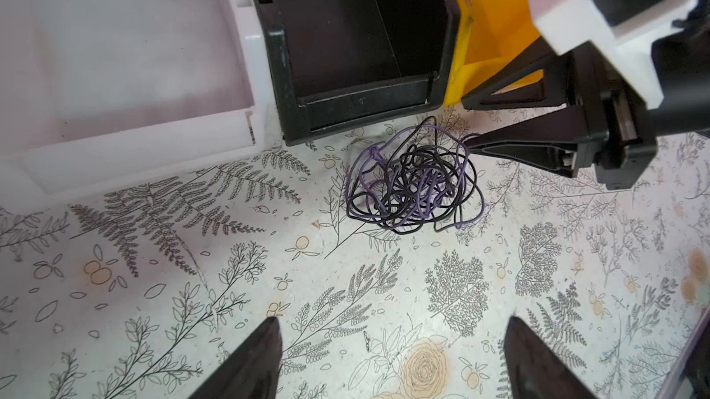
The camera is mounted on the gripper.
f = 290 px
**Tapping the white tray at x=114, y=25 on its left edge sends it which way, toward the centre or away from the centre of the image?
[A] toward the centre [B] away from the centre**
A

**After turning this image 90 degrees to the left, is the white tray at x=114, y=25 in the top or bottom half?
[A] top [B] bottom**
B

